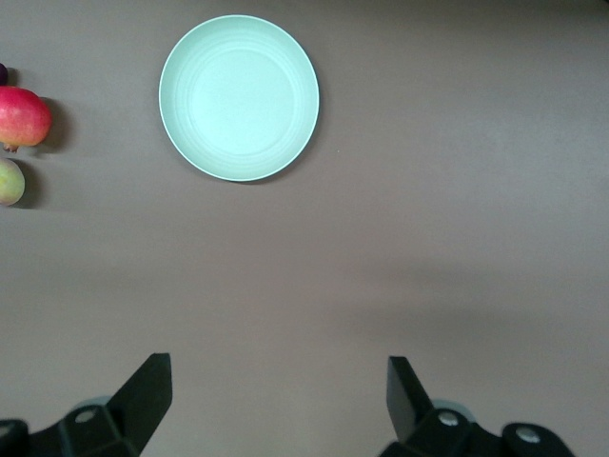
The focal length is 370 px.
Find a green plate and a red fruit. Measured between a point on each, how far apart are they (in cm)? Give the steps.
Green plate: pixel (240, 89), depth ≈ 53.5 cm
Red fruit: pixel (24, 113), depth ≈ 48.4 cm
Gap across the image ≈ 28.2 cm
Depth gap = 53.5 − 48.4 = 5.1 cm
Total distance = √(gap across the image² + depth gap²) = √(28.2² + 5.1²) = 28.7 cm
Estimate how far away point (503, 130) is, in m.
0.545
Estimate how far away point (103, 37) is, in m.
0.528
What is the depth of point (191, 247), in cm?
57.2
